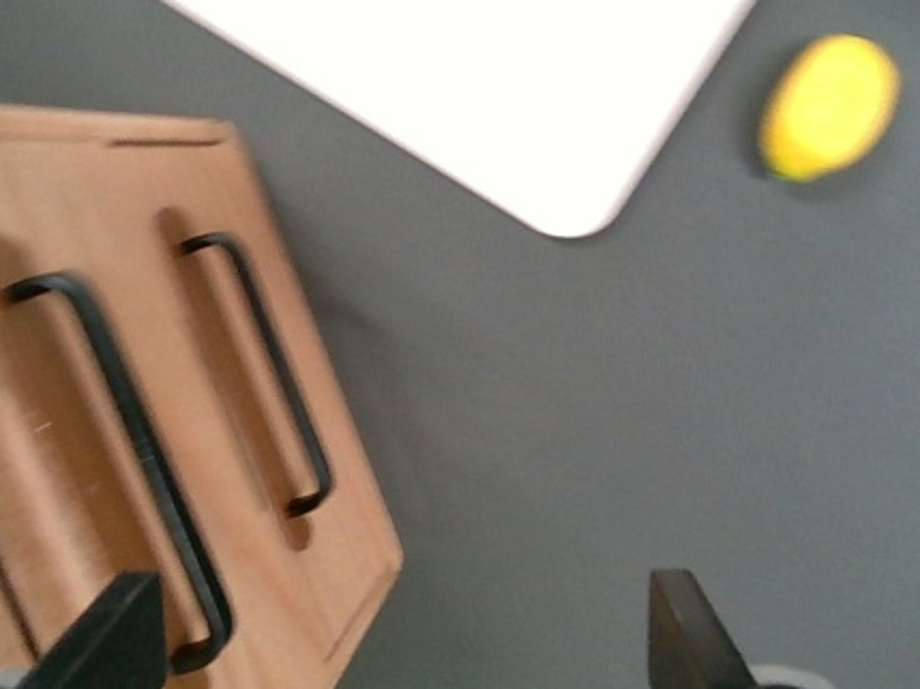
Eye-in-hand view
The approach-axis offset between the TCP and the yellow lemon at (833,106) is 31.7 centimetres.
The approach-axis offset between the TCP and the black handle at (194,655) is 16.1 centimetres.
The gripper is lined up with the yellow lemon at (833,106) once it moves 21.9 centimetres to the right and 12.1 centimetres up.
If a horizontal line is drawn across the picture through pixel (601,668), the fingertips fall above it.
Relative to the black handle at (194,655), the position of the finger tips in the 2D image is higher.
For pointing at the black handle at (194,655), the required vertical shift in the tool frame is down.
